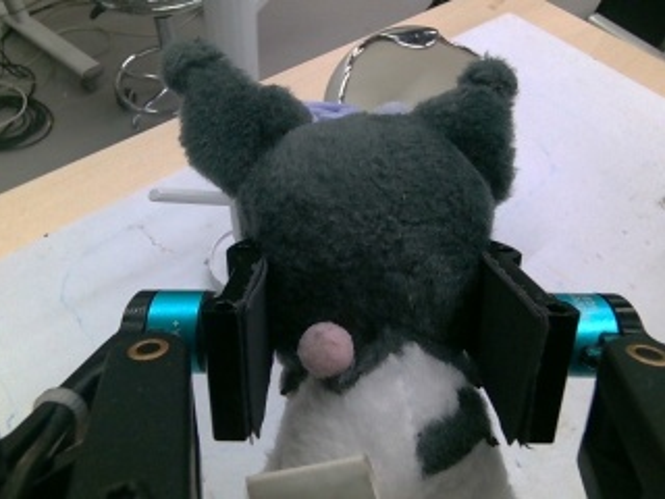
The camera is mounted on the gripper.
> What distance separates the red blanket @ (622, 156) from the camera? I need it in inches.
not in view
> Between the surface at (200, 196) and the plush @ (373, 208), which is at greater depth?
the surface at (200, 196)
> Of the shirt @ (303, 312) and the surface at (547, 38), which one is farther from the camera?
not in frame
> I'd like the distance from the camera to the surface at (628, 184). I need it in inches.
16.5 inches
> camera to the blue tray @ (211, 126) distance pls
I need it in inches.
not found
